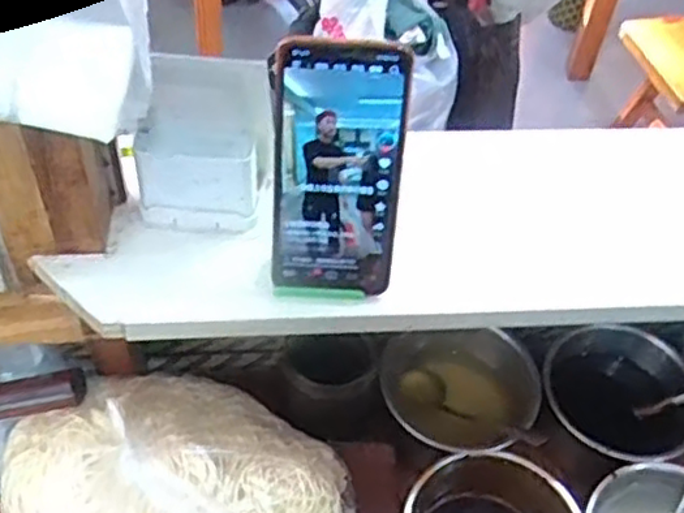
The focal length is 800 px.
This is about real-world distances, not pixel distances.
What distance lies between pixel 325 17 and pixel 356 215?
1.036 m

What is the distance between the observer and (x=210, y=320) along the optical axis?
51.6 cm

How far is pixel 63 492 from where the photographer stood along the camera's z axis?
1.797ft

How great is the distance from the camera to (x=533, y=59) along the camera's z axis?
226.0 centimetres

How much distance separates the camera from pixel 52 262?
52.8 cm

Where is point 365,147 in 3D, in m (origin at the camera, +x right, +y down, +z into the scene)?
(0.014, -0.064, 0.472)

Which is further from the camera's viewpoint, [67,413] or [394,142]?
[67,413]

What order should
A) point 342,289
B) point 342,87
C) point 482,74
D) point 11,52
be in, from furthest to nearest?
point 482,74 → point 342,289 → point 342,87 → point 11,52

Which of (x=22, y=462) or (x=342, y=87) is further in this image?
(x=22, y=462)

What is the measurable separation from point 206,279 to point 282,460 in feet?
0.499

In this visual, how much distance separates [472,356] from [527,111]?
5.768ft

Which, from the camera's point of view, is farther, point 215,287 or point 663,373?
point 663,373

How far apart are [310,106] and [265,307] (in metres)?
0.140

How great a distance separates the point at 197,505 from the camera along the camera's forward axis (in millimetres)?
536

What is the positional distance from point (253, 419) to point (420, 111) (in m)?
0.881

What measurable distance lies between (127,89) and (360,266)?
200mm

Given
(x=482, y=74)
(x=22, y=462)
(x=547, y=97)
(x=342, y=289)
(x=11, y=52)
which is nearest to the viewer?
(x=11, y=52)

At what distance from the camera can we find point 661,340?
70.1cm

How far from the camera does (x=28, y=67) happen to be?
1.204 ft

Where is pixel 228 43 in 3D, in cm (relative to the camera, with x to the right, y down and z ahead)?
(-34.6, -65.1, 243.1)

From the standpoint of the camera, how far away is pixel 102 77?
1.163ft

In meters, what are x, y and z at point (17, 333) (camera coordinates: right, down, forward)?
(-0.246, 0.059, 0.600)

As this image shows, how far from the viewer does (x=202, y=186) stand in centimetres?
53.7
